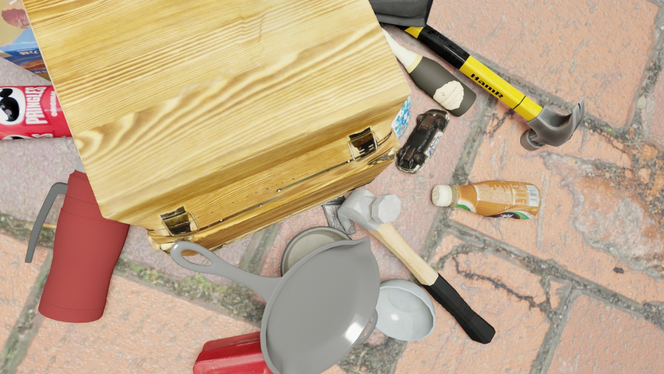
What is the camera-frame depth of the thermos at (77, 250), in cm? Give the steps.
Edges: (84, 170), (41, 313)
Physical size across the view ≈ 19.2 cm
Size in the image = sqrt((84 - 41)^2 + (313 - 170)^2) = 149 px
Focal length ≈ 480 px
Distance = focal length * physical size / size in the image = 480 * 19.2 / 149 = 61.9 cm
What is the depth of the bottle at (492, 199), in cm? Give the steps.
Edges: (431, 195), (540, 201)
Physical size across the view ≈ 17.0 cm
Size in the image = sqrt((540 - 431)^2 + (201 - 195)^2) = 109 px
Distance = focal length * physical size / size in the image = 480 * 17.0 / 109 = 74.9 cm
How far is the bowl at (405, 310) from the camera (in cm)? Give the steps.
Edges: (405, 280), (405, 341)
Physical size across the view ≈ 9.1 cm
Size in the image = 341 - 280 = 61 px
Distance = focal length * physical size / size in the image = 480 * 9.1 / 61 = 71.6 cm
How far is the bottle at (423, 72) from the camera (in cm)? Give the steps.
Edges: (382, 29), (473, 103)
Physical size across the view ≈ 17.8 cm
Size in the image = sqrt((473 - 382)^2 + (103 - 29)^2) = 117 px
Distance = focal length * physical size / size in the image = 480 * 17.8 / 117 = 73.0 cm
